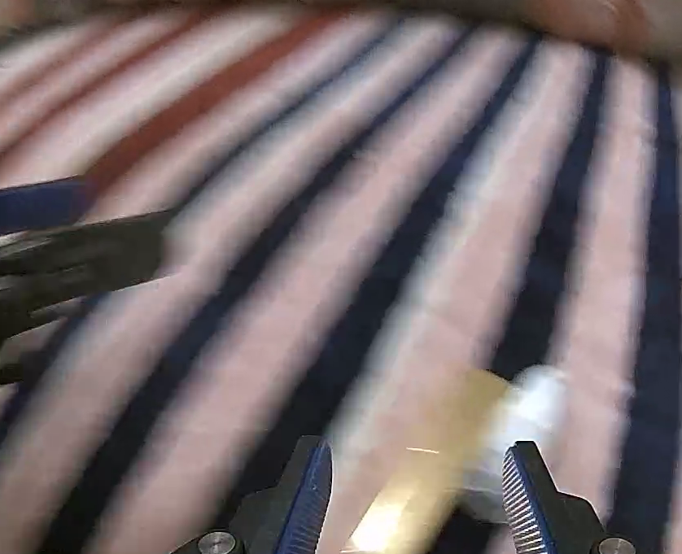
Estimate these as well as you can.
The z-distance from the camera to the point at [561, 451] is 17.2 cm.
A string stretched from the point at [478, 390] to the point at [561, 451] would measure 4.2 cm.
The estimated distance from the point at [656, 268] to the point at [174, 203] is 27.9 cm.
The estimated depth of the point at [478, 390] from the camera is 18.1 cm.
The distance between the camera and the point at [656, 268] comes out to 23.3 cm.
